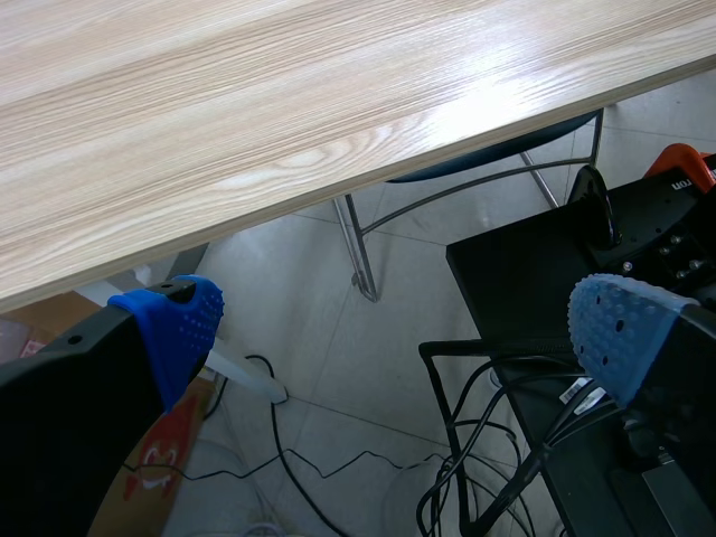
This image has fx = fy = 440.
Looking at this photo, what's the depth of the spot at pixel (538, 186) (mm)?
Approximately 1114mm.
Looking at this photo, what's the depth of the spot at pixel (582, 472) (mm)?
Approximately 417mm.
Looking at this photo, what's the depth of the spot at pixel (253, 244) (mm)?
Approximately 1164mm.
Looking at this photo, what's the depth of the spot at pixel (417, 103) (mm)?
Approximately 327mm.
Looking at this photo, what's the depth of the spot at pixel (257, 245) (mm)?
Approximately 1160mm.
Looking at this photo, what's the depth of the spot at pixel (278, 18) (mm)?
Approximately 391mm.
